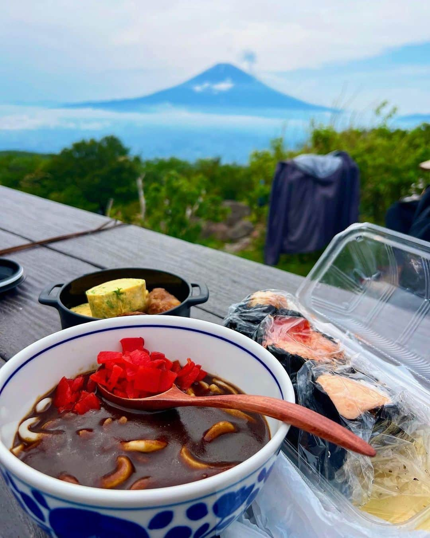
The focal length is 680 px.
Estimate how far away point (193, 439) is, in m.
0.396
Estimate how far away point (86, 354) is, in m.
0.447
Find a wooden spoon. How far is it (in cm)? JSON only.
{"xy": [252, 406], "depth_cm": 39.0}
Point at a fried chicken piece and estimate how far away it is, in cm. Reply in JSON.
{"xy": [161, 301], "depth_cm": 55.3}
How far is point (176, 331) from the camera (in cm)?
45.7
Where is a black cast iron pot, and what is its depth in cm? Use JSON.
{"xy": [100, 277], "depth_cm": 58.0}
